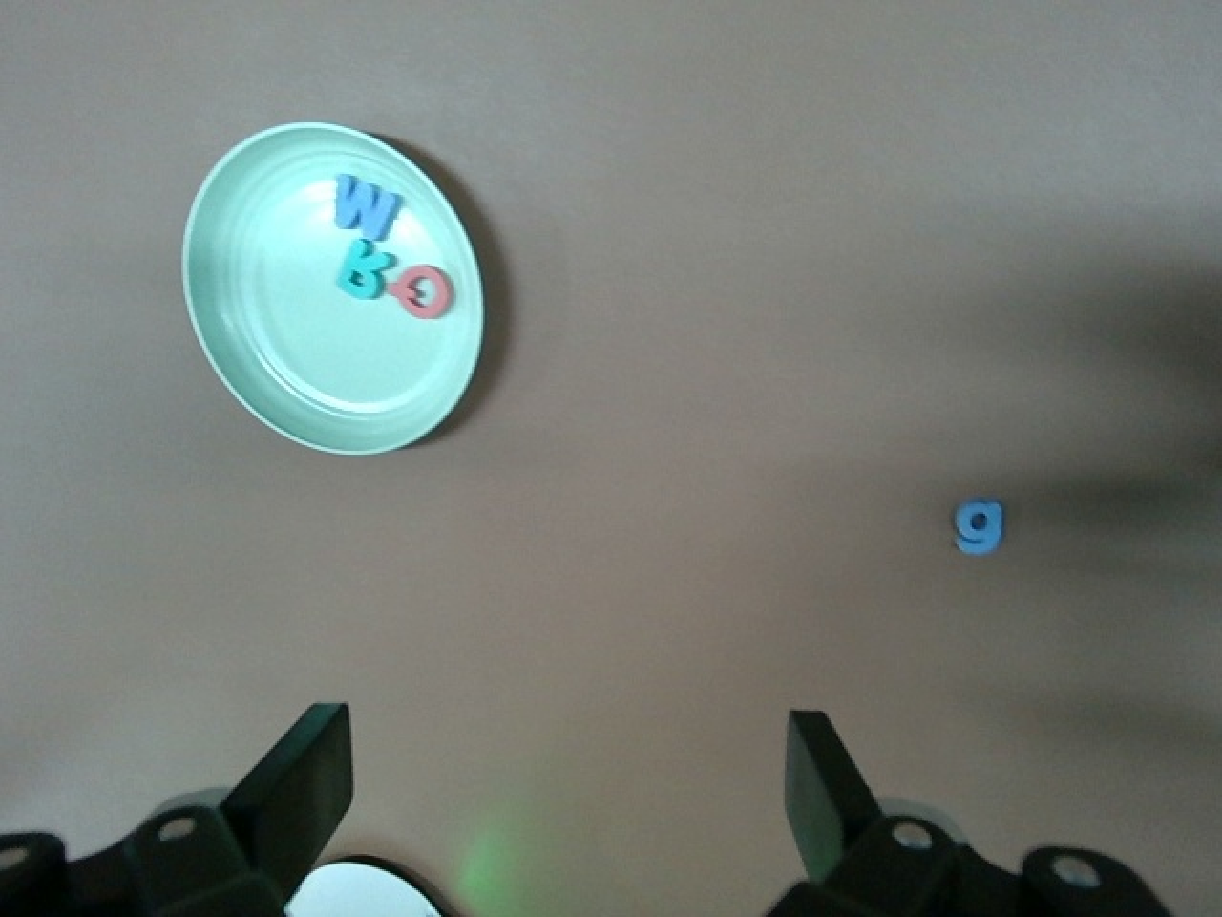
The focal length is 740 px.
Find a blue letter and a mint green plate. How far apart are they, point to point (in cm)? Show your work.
Blue letter: at (363, 201), depth ≈ 44.1 cm
Mint green plate: at (354, 377), depth ≈ 48.5 cm
Difference across the image ≈ 10.2 cm
Depth difference = 48.5 - 44.1 = 4.4 cm
Distance = sqrt(difference across the image^2 + depth difference^2) = sqrt(10.2^2 + 4.4^2) = 11.1 cm
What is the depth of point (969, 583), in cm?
45.6
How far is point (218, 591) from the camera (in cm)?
57.5
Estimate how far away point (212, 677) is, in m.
0.61
